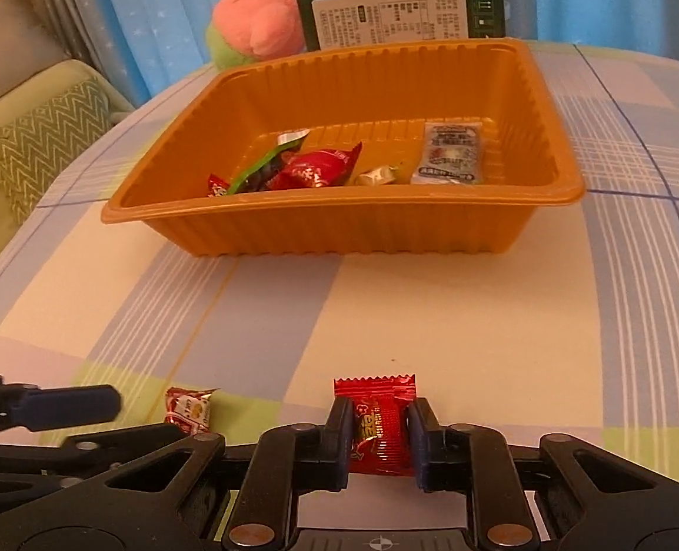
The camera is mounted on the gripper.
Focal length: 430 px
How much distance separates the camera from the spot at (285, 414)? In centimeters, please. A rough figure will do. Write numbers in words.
Twenty centimetres
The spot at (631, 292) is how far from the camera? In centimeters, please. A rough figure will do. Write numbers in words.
Twenty centimetres
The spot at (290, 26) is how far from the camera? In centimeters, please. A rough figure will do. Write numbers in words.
Forty-six centimetres
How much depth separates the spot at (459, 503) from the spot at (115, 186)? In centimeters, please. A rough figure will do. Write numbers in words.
Twenty-seven centimetres
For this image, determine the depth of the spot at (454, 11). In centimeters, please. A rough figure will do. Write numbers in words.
Thirty-six centimetres
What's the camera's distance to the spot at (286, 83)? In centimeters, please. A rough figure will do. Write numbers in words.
Thirty-six centimetres
